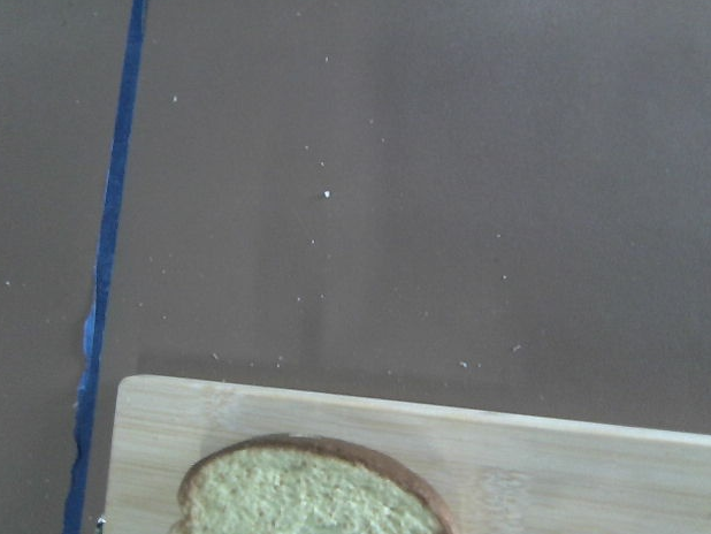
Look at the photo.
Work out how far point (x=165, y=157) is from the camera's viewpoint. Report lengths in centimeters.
25.9 centimeters.
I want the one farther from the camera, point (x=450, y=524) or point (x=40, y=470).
Point (x=40, y=470).
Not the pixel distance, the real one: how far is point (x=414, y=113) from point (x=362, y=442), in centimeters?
13.8 centimeters.
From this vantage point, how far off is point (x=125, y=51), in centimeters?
27.1 centimeters.
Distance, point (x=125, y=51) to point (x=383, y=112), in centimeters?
14.2 centimeters.
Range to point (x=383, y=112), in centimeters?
23.3 centimeters.
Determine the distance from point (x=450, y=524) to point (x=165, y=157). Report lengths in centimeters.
20.4 centimeters.
